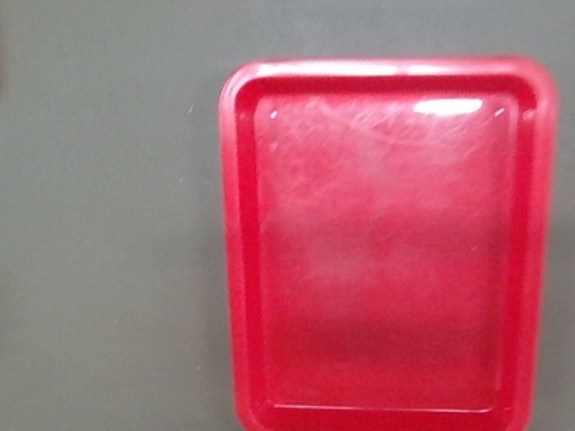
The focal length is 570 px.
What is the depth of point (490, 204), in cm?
48.6
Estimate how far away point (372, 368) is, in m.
0.53
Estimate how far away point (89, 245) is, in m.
0.52
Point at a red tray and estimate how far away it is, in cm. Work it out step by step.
Position in the image: (387, 180)
Opposite edges: (229, 253), (543, 253)
Size in the image = 543 - 229 = 314 px
True size ≈ 26.2 cm
Depth = focal length × true size / size in the image = 570 × 26.2 / 314 = 47.6 cm
